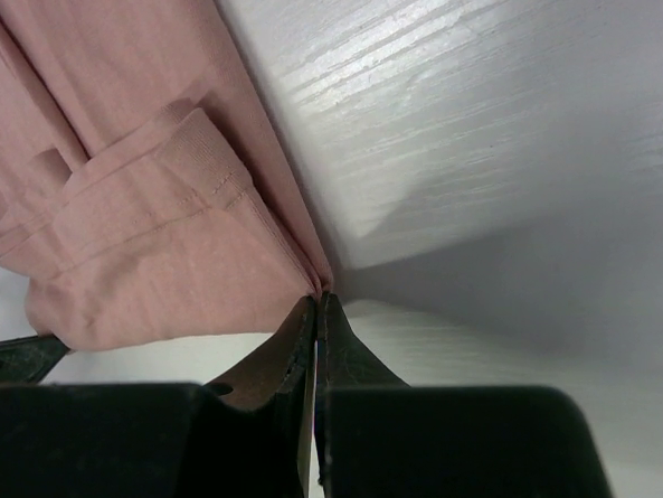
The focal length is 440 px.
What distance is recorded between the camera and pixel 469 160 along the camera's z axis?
110 mm

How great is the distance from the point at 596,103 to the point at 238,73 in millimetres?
93

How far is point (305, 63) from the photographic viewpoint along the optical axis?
12.2 cm

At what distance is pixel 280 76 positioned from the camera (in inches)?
5.04

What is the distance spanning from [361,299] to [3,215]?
234mm

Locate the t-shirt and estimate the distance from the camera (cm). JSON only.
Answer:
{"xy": [121, 188], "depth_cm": 17.8}

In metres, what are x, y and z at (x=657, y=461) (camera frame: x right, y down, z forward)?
(0.091, 0.059, 0.122)

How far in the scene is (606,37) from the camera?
0.08m

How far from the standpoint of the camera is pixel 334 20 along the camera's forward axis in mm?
112

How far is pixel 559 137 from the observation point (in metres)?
0.10

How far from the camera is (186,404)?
3.4cm

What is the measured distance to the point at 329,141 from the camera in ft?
0.42

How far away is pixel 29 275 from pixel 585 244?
0.30m

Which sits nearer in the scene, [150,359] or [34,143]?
[34,143]

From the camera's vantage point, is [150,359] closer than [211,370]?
No

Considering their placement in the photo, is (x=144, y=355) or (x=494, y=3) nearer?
(x=494, y=3)

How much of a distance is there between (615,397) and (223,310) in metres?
0.14

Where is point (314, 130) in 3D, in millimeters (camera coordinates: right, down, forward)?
(-5, -35, 130)
